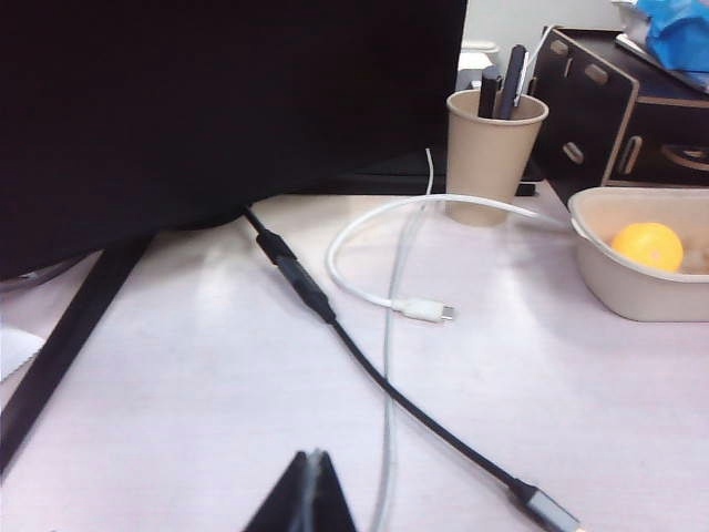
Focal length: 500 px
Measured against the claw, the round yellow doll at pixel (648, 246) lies right.
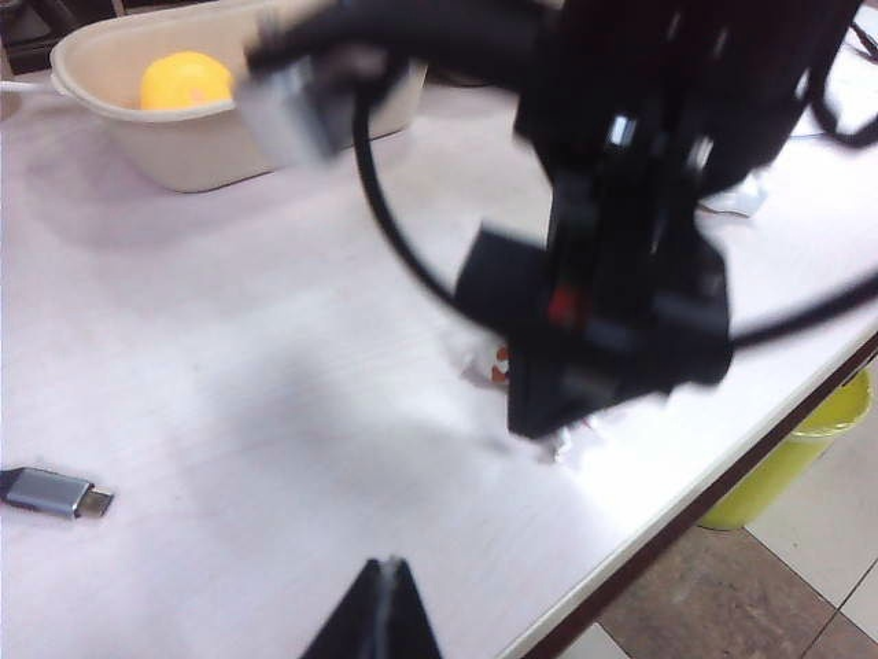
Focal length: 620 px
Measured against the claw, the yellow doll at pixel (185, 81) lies left.
